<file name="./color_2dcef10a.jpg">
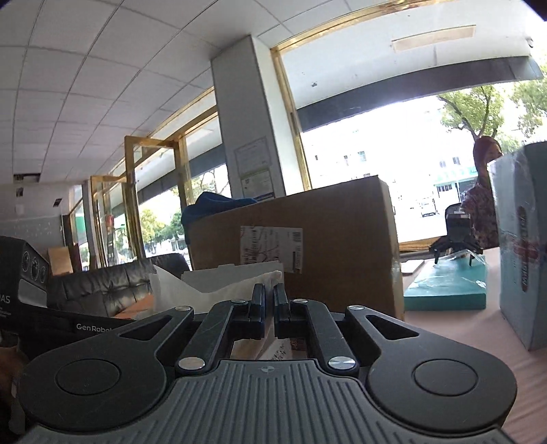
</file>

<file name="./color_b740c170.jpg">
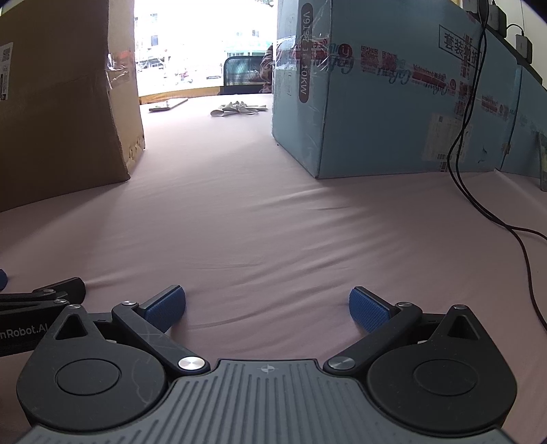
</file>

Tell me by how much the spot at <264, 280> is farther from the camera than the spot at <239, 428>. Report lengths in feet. about 0.4 ft
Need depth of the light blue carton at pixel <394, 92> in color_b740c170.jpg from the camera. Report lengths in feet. about 0.8 ft
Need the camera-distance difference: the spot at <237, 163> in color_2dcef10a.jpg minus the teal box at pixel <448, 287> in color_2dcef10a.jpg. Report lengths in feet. about 5.1 ft
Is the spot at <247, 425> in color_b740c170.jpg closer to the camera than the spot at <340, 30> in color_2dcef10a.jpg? yes
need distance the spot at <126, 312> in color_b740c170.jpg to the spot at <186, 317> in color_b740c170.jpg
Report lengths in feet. about 0.2 ft
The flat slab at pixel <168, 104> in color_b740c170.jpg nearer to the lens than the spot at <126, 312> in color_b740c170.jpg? no
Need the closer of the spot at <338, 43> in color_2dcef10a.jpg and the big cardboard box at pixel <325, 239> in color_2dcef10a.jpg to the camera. the big cardboard box at pixel <325, 239> in color_2dcef10a.jpg
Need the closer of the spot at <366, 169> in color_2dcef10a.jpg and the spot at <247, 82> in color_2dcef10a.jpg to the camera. the spot at <247, 82> in color_2dcef10a.jpg
